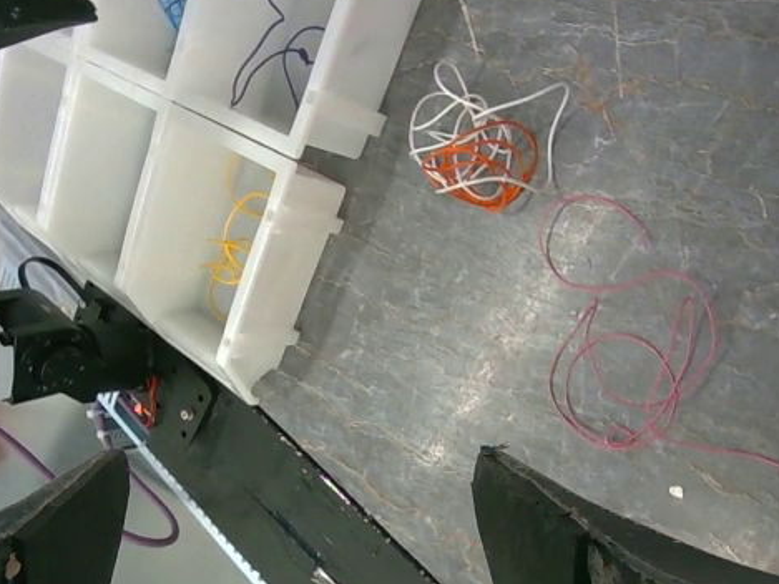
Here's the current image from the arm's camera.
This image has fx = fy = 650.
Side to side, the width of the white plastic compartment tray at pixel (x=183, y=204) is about 13.9 cm.
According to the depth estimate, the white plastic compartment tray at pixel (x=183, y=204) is 48.3 cm from the camera.
